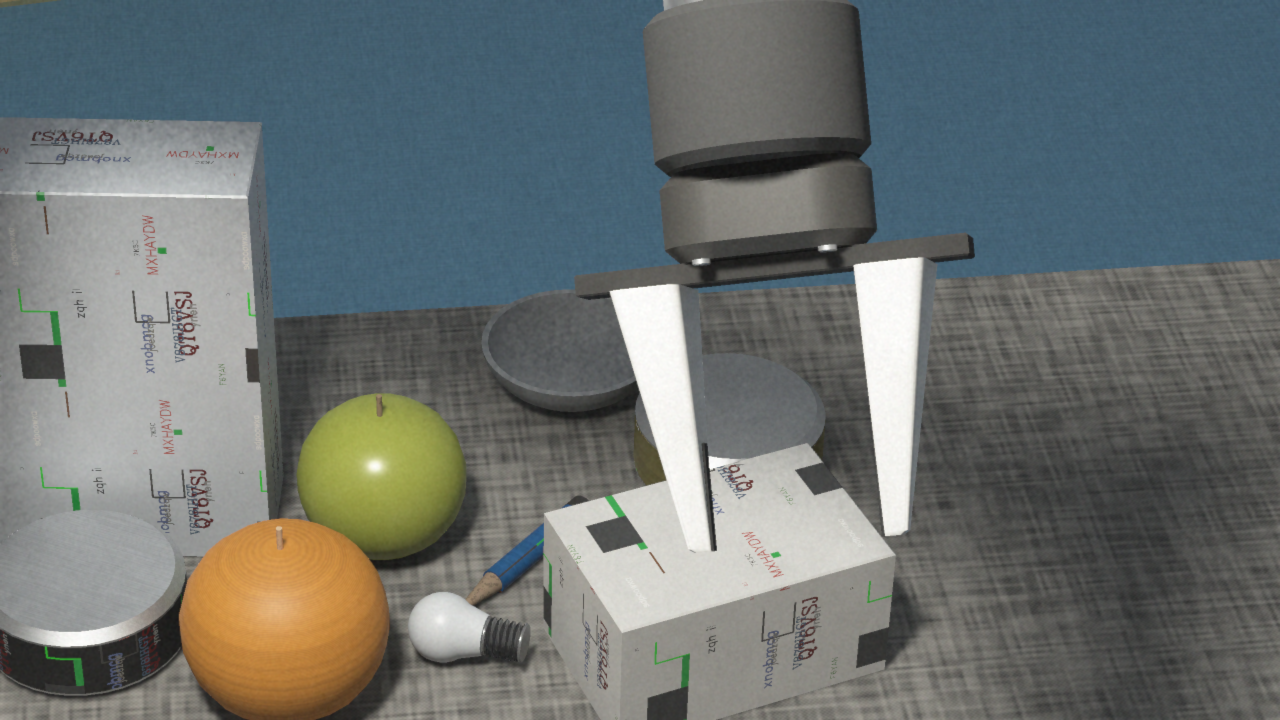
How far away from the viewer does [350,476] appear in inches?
48.99

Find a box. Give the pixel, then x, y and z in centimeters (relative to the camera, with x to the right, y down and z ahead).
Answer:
[722, 607], at (3.3, 9.8, 117.4)

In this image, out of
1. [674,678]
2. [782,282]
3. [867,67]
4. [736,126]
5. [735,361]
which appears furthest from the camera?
[867,67]

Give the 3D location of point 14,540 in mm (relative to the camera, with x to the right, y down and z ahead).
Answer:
(-260, 75, 1237)

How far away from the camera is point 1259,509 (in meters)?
1.329

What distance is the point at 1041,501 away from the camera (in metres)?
1.329

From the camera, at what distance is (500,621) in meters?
1.225

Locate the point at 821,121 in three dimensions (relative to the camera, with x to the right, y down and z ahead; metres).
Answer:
(0.047, -0.062, 0.773)

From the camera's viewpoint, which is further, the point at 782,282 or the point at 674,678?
the point at 782,282

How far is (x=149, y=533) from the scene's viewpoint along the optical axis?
124.3cm

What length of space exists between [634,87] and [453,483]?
164.9cm

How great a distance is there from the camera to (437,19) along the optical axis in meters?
2.973

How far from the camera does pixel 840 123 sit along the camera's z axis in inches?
30.58

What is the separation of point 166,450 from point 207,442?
0.059ft

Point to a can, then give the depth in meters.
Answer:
(89, 602), 1.208 meters

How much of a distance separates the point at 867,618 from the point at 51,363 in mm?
351

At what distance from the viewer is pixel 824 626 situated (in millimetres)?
1206

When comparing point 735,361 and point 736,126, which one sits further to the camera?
point 735,361

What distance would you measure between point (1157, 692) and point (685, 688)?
200 mm
